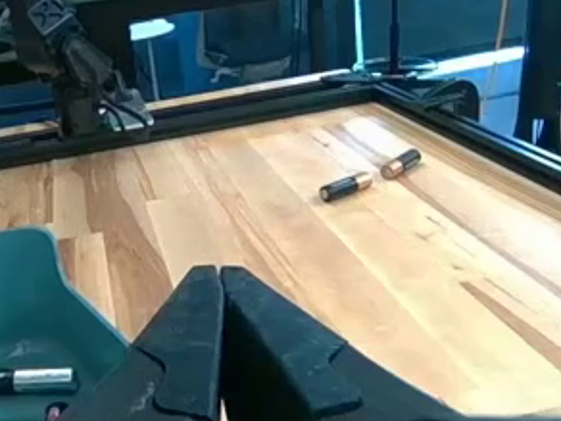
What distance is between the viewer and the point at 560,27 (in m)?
2.338

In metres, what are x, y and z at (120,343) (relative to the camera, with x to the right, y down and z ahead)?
(-0.080, 0.066, 0.304)

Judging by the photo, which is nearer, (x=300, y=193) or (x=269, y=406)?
(x=269, y=406)

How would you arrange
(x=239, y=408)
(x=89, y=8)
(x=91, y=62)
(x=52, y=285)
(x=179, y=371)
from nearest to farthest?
1. (x=179, y=371)
2. (x=239, y=408)
3. (x=52, y=285)
4. (x=91, y=62)
5. (x=89, y=8)

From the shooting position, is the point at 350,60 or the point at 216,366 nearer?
the point at 216,366

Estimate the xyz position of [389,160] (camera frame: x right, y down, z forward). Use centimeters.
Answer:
(10.2, -4.9, 63.8)

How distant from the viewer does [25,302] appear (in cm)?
36.1

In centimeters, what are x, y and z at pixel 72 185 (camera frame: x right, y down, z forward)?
(-21.9, -2.6, 63.0)

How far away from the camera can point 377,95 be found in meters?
0.811

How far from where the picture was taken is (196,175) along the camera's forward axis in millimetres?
636

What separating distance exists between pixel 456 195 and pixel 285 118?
0.954ft

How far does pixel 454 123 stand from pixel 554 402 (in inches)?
15.77

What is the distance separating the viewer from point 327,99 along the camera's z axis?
80.5 cm

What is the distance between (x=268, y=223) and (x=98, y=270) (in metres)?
0.145

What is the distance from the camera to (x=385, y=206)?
54.5 centimetres

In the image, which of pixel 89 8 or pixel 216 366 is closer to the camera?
pixel 216 366

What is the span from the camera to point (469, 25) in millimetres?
3756

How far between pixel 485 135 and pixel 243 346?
0.605 m

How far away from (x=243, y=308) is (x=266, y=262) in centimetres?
38.3

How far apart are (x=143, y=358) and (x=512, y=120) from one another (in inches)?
127.61

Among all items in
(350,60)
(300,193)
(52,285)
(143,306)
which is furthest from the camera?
(350,60)

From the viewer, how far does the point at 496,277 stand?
0.439m

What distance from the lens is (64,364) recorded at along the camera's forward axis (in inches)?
13.90
